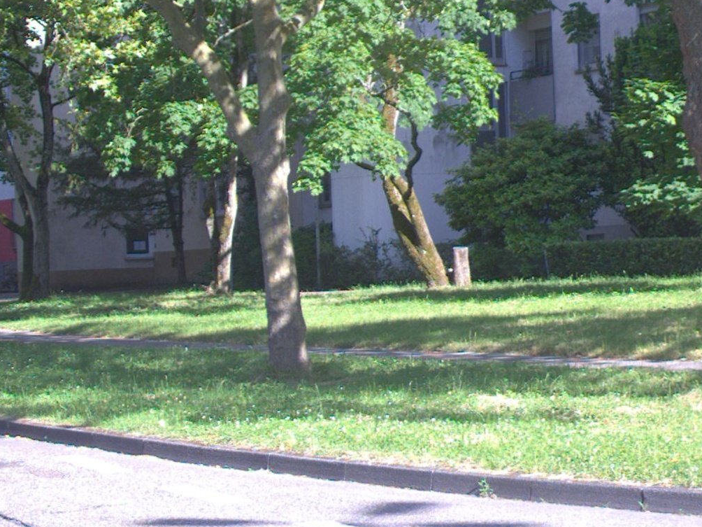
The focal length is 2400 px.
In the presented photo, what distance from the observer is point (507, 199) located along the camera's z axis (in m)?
54.1

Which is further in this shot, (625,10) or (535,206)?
(625,10)

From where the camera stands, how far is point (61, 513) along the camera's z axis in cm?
1501

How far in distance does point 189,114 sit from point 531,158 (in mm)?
10695

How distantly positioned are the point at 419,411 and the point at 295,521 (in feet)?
20.0

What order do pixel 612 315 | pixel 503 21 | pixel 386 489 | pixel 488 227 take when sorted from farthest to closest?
1. pixel 488 227
2. pixel 503 21
3. pixel 612 315
4. pixel 386 489

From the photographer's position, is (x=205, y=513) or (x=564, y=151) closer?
(x=205, y=513)

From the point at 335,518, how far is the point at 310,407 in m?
6.16

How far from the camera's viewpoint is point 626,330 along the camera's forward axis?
30.7 meters

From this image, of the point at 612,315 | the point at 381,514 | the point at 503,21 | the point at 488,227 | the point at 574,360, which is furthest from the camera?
the point at 488,227

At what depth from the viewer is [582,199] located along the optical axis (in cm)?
5258

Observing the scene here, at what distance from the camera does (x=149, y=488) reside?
54.4 ft

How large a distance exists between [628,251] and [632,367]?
82.3ft

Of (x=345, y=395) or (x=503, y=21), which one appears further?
(x=503, y=21)

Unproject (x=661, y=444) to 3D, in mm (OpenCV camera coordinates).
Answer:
(2065, 1194, 15886)

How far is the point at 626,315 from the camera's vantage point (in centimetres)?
3277

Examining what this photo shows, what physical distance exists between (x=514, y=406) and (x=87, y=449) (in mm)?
3628

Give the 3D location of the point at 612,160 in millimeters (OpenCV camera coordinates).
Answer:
(5781, -2259, 52872)

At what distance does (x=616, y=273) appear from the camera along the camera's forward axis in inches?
1693

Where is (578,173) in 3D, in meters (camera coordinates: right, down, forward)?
(5.03, -1.96, 52.89)

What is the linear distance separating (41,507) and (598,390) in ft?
26.0

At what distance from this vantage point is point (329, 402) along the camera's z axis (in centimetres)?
2169

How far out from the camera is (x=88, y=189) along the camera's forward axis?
75984mm
